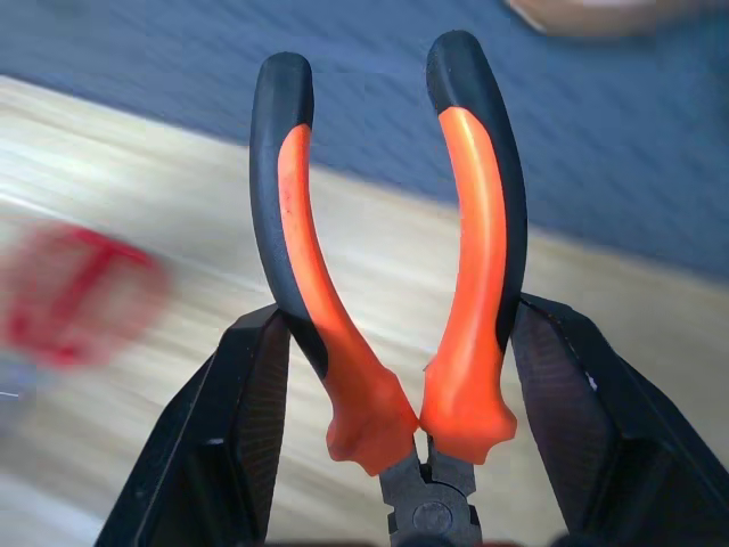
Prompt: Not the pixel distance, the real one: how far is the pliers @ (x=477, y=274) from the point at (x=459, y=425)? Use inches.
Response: 1.2 in

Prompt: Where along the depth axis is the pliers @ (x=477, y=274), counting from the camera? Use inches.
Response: 3.5 in

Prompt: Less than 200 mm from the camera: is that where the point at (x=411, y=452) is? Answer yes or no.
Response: Yes

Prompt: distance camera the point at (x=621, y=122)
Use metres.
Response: 0.243 m

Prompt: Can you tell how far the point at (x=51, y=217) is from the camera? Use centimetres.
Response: 31.8 cm

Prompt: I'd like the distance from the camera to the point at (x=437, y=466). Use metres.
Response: 0.088 m

